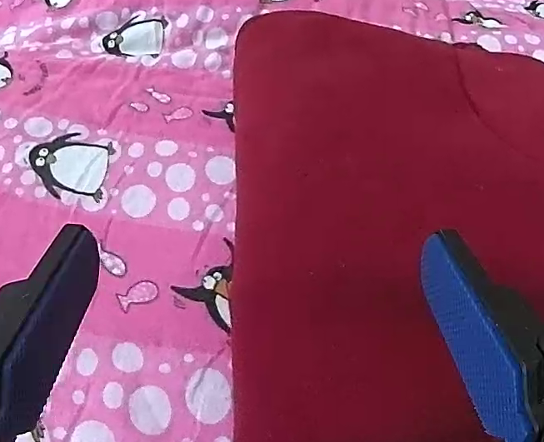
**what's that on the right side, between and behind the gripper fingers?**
A dark red piece of fabric

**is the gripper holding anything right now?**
No, the jaws are open with nothing between them.

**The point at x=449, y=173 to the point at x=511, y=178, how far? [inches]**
1.1

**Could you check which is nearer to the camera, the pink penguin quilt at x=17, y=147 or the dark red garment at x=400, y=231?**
dark red garment

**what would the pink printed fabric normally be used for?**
It looks like bedding, normally used to cover a bed or keep someone warm.

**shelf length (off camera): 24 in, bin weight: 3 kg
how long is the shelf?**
24 in

